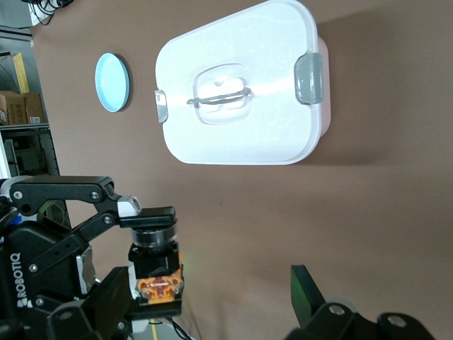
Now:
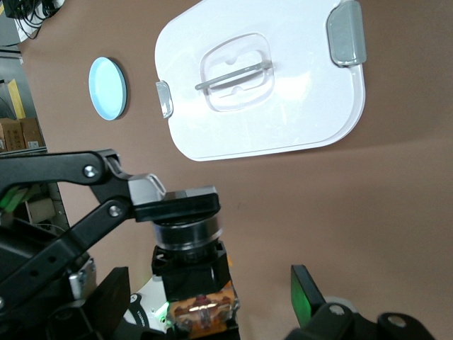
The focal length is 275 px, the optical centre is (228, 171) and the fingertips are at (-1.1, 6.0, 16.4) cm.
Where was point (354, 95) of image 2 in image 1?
[311, 128]
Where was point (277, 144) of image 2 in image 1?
[250, 158]
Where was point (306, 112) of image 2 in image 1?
[274, 135]
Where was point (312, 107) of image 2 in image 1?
[279, 132]
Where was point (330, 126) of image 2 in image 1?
[291, 149]
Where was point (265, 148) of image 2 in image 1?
[241, 160]
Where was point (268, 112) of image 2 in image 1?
[245, 130]
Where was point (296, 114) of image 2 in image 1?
[267, 136]
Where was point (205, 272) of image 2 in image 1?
[162, 262]
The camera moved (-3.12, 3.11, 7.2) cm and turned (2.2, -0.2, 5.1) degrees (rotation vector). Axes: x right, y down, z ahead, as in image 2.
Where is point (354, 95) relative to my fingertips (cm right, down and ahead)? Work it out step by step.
Same point in image 1: (311, 128)
Lens distortion: small
Corrected for the turn = (311, 128) rotated by (-2.2, 0.2, -5.1) degrees = (308, 132)
Parallax in x = 308 - 354 = -46 px
Pixels from centre = 308 - 228 = 80 px
Depth = (focal length * move right - pixels from centre * move ahead) / parallax = (275 * (-3.12) - 80 * 7.2) / (-46) = (-858 - 576) / (-46) = -1434 / (-46) = 31.2 cm
Right of the camera ≈ 14.5 cm
Down from the camera ≈ -8.6 cm
Offset = (right, down, depth) - fingertips = (14.5, -8.6, 31.2) - (-1.1, 6.0, 16.4) = (15.6, -14.6, 14.8) cm
Between the fingers? no
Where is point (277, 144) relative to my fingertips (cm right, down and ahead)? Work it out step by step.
Same point in image 1: (250, 158)
Lens distortion: small
Corrected for the turn = (250, 158) rotated by (-2.2, 0.2, -5.1) degrees = (250, 167)
Parallax in x = 250 - 277 = -27 px
Pixels from centre = 250 - 228 = 22 px
Depth = (focal length * move right - pixels from centre * move ahead) / parallax = (275 * (-3.12) - 22 * 7.2) / (-27) = (-858 - 158.4) / (-27) = -1016.4 / (-27) = 37.6 cm
Right of the camera = (x - centre x) * depth / focal length = (277 - 228) * 37.6 / 275 = 6.7 cm
Down from the camera = (y - centre y) * depth / focal length = (144 - 171) * 37.6 / 275 = -3.7 cm
Offset = (right, down, depth) - fingertips = (6.7, -3.7, 37.6) - (-1.1, 6.0, 16.4) = (7.8, -9.7, 21.2) cm
Between the fingers? no
